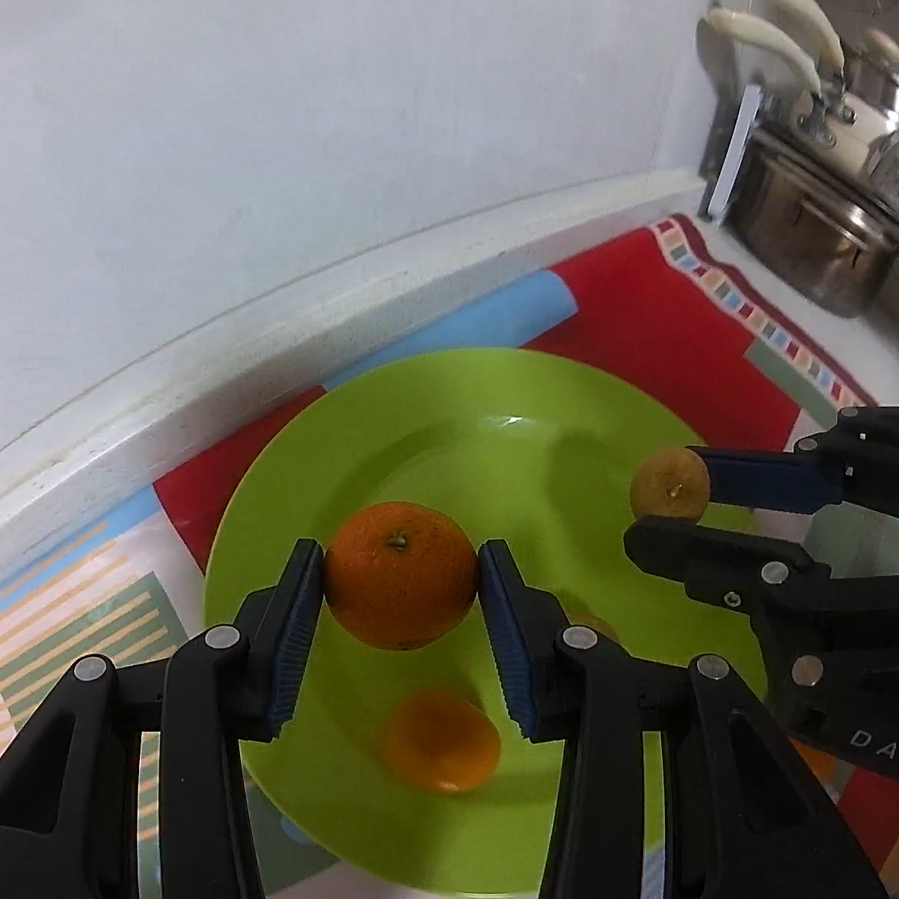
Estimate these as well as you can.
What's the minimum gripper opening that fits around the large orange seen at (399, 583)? roughly 0.036 m
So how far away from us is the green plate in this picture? roughly 0.190 m
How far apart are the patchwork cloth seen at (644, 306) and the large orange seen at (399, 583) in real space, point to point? roughly 0.247 m
